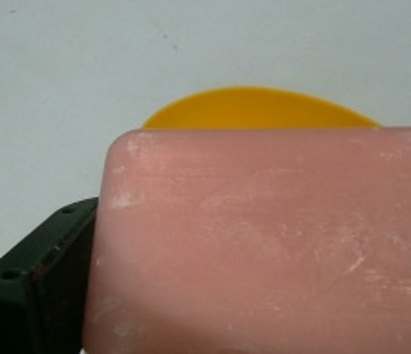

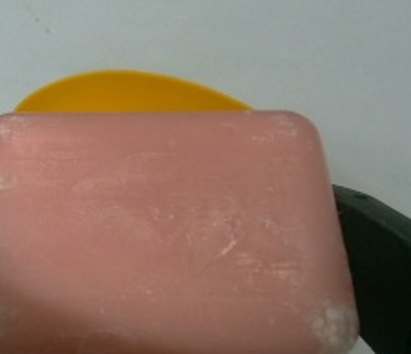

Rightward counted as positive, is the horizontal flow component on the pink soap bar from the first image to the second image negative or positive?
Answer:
Negative.
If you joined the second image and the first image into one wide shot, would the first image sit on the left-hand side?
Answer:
Yes.
